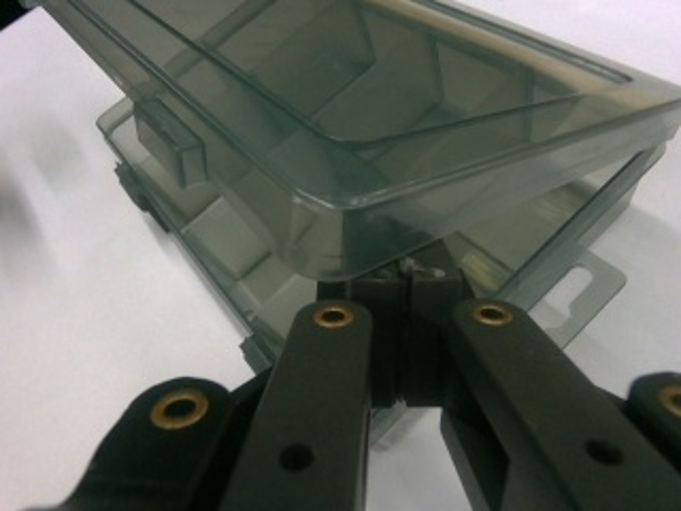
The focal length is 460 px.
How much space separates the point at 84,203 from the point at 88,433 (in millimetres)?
134

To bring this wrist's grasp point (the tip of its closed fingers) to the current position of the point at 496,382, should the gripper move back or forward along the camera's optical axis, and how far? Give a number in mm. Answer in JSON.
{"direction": "back", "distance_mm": 52}

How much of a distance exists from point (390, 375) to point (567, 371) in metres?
0.031

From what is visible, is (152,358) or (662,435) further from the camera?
(152,358)

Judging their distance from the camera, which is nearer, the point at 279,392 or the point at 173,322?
the point at 279,392

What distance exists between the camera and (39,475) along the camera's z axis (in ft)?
0.610

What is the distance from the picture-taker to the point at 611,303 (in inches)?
6.02

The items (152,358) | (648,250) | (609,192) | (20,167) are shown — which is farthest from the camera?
(20,167)

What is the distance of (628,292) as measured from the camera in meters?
0.153

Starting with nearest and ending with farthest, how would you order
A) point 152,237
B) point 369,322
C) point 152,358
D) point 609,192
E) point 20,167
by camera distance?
1. point 369,322
2. point 609,192
3. point 152,358
4. point 152,237
5. point 20,167

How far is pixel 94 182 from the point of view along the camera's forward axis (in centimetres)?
27.1

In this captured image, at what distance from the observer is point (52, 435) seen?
0.193 metres

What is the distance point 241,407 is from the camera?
0.064 metres

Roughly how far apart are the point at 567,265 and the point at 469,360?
7.5 centimetres

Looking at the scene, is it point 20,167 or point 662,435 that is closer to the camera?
point 662,435

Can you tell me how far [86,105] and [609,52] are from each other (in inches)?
12.46

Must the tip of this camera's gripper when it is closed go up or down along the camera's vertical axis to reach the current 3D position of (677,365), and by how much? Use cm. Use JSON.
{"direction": "down", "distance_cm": 2.7}

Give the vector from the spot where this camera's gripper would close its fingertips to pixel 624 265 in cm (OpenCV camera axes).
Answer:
(8.7, -0.3, 4.5)

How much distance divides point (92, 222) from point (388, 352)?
0.226 meters

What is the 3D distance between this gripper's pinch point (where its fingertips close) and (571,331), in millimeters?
52

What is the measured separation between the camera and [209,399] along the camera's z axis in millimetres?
62

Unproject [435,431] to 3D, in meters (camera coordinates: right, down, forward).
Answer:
(0.031, 0.057, 0.150)

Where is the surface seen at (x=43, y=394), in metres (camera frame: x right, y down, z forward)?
(-0.131, 0.061, 0.205)

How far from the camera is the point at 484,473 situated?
0.066m

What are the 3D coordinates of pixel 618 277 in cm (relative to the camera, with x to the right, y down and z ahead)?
(7.5, 0.6, 12.2)

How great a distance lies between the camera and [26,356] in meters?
0.220
